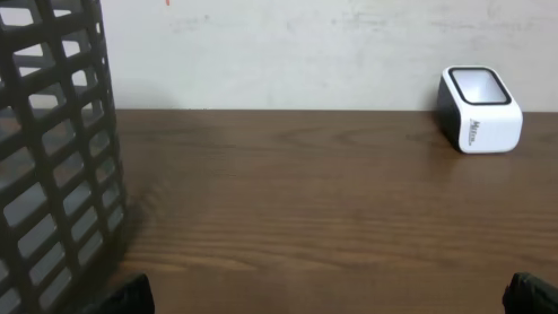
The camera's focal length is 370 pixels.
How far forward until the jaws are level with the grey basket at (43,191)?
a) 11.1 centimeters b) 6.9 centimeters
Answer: a
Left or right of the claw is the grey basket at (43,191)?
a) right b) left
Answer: b
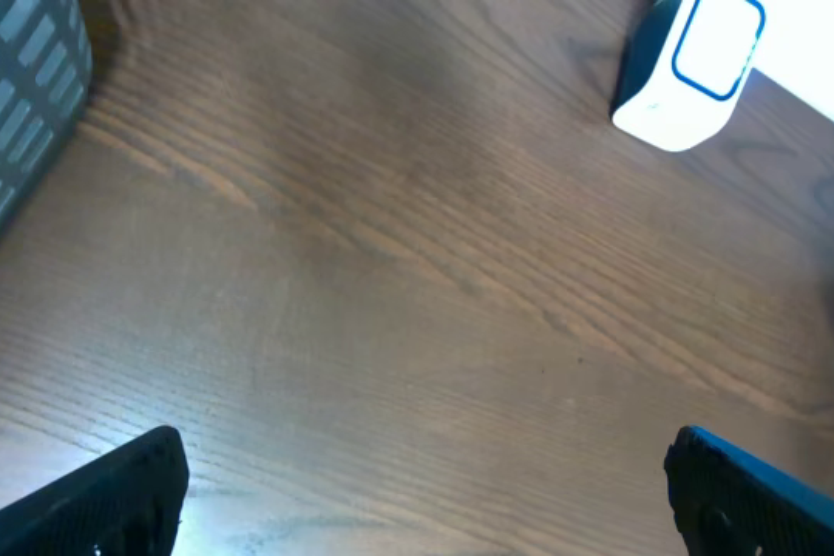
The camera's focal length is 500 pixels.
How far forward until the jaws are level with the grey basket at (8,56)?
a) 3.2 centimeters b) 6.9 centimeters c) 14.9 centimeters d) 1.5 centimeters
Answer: c
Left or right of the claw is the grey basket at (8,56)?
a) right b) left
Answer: b
